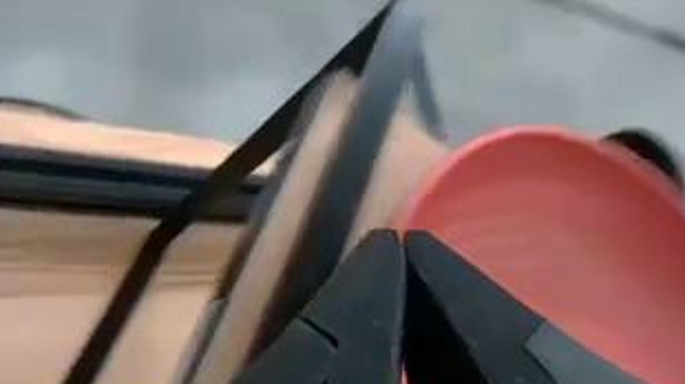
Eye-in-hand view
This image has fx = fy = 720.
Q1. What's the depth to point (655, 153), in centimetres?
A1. About 53.4 centimetres.

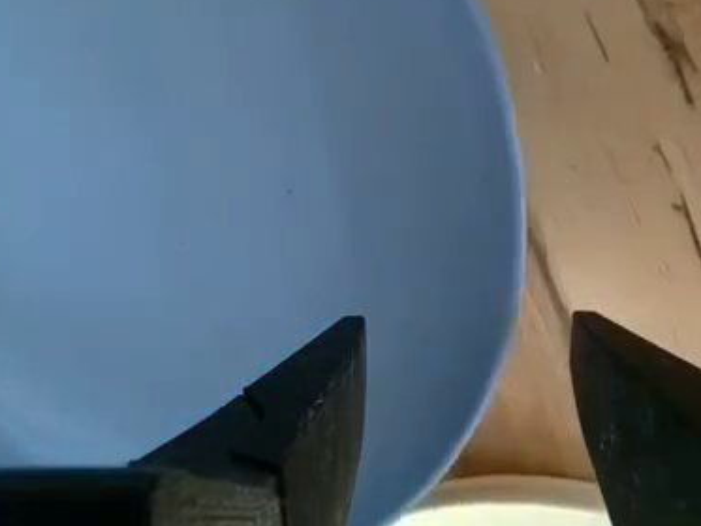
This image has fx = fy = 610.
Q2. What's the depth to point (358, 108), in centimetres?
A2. About 14.4 centimetres.

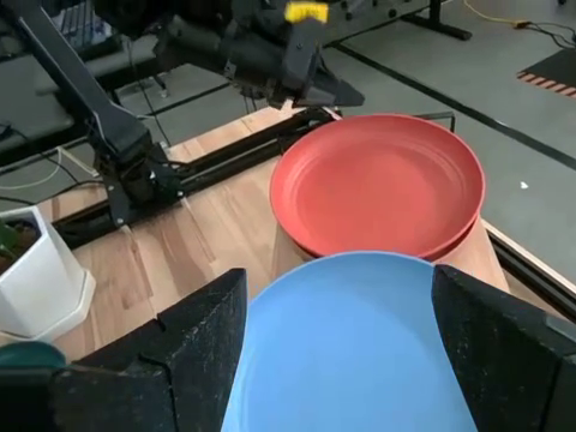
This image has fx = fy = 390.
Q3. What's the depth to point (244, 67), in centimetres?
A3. About 37.5 centimetres.

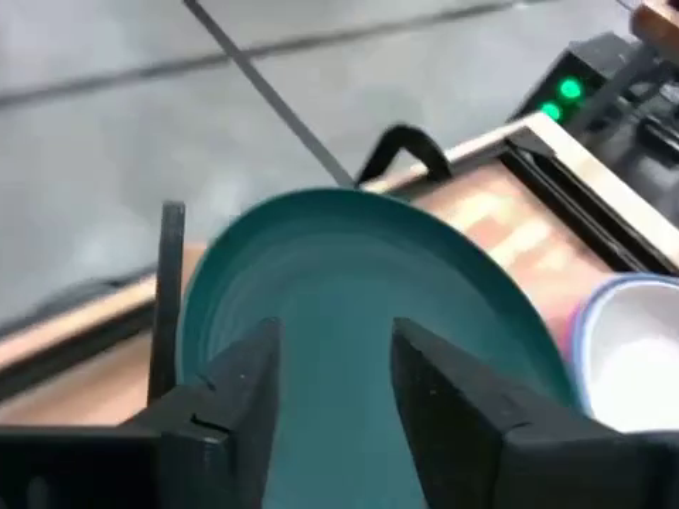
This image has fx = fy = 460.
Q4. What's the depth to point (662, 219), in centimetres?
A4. About 70.2 centimetres.

